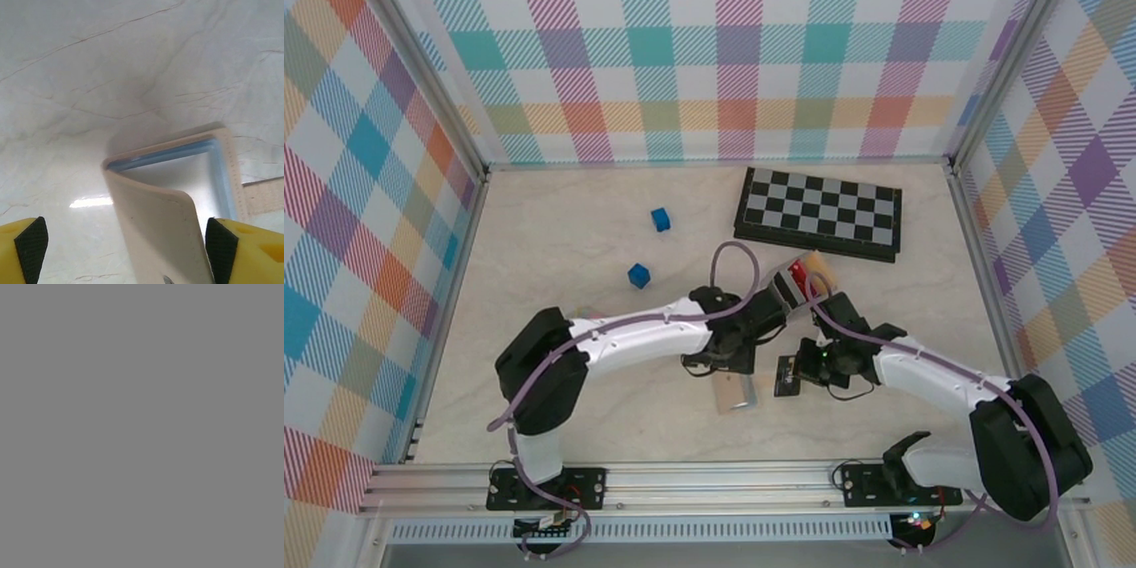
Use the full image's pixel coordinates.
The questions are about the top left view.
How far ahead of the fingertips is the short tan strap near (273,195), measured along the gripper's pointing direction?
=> The short tan strap near (273,195) is 5.1 cm ahead.
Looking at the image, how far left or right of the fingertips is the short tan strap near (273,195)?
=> 9.6 cm to the right, approximately.
